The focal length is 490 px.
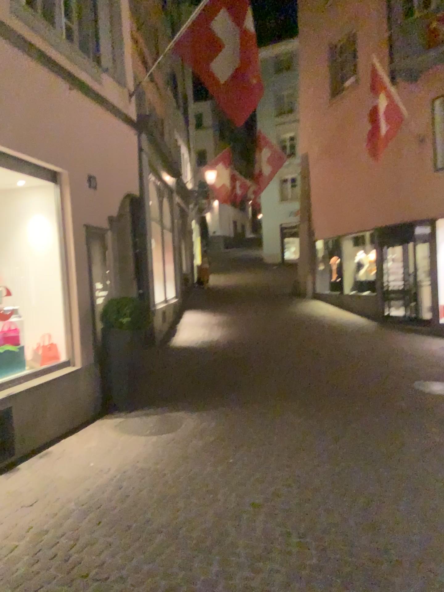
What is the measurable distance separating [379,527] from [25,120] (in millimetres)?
4348

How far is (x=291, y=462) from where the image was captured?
405 cm

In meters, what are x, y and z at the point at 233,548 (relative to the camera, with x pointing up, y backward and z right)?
(-1.50, -2.85, 0.07)

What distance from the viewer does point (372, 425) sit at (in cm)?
498

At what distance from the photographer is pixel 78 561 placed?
2637 millimetres

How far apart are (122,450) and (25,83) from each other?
338 centimetres

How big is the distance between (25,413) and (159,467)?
136cm

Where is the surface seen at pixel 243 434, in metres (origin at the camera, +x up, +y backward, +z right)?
(-1.36, -4.60, 0.20)

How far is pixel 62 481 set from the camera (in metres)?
3.59

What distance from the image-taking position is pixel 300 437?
4609 millimetres

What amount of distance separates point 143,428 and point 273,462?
1.36 metres

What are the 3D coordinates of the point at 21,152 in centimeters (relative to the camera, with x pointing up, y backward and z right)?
(123, -440, -180)

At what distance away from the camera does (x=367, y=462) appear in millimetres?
4145

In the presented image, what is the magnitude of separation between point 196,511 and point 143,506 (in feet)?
1.17

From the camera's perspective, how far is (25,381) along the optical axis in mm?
4430

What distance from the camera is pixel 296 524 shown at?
10.2 ft

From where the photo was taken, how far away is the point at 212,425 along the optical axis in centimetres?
480
